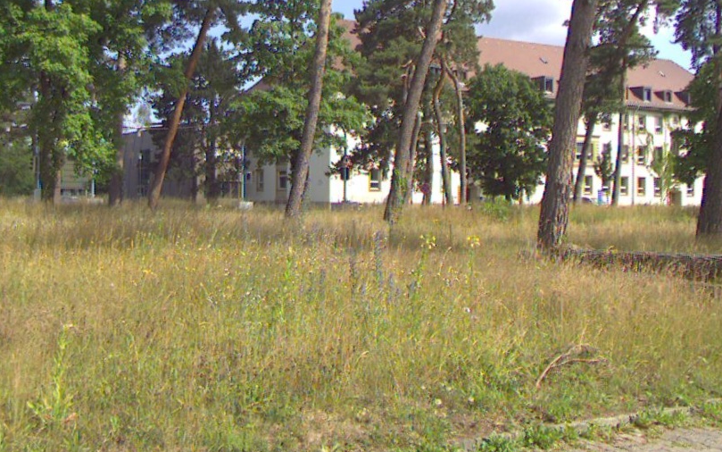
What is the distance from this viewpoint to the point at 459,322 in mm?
7264

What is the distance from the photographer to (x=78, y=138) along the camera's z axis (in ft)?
117

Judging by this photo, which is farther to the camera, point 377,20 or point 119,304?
point 377,20

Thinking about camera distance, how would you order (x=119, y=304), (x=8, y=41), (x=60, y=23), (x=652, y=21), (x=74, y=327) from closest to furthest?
(x=74, y=327) < (x=119, y=304) < (x=60, y=23) < (x=8, y=41) < (x=652, y=21)

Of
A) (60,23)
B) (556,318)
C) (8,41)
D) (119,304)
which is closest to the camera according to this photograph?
(119,304)

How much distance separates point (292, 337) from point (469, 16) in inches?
2424

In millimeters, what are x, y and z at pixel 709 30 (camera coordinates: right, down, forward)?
(23083, -12812, 64908)

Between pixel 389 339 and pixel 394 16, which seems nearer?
pixel 389 339

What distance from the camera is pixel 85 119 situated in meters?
36.2

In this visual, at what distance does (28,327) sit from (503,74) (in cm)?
7416

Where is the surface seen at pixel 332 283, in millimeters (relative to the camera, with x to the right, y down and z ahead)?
(-262, 463, 7422)

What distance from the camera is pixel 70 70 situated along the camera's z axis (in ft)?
112

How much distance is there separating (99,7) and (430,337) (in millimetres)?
34872

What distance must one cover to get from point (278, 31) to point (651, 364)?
36208 mm

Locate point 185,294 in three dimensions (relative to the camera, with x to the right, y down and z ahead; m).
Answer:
(-1.73, 0.65, 8.51)

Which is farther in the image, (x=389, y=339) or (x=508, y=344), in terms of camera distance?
(x=508, y=344)

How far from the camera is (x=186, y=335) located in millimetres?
6723

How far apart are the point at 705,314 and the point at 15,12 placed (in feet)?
113

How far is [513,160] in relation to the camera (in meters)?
77.4

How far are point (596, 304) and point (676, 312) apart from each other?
87 cm

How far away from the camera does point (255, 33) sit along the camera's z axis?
1650 inches

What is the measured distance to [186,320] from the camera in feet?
23.4

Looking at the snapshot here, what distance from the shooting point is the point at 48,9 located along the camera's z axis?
33.8 m
